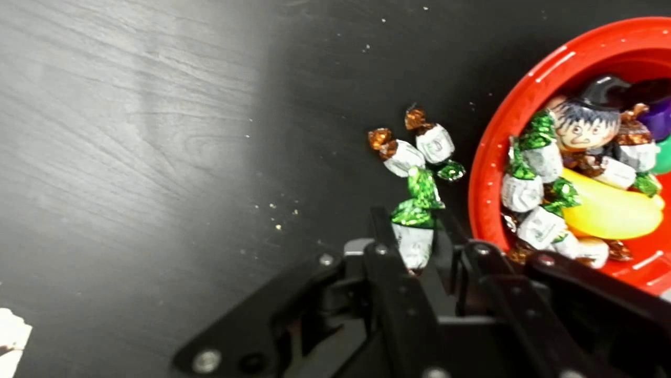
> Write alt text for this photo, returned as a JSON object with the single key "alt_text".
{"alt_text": "A black robotic gripper reaches toward wrapped candies on a dark tabletop, beside a red bowl holding more candies, a yellow object and a small figure in a black pointed hat."}
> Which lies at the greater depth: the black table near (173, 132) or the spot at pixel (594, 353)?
black table near (173, 132)
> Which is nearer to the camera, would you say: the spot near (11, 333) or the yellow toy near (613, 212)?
yellow toy
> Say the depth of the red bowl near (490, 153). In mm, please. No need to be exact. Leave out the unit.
209
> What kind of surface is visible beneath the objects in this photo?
A dark, wood-grained tabletop
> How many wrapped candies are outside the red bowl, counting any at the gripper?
Three
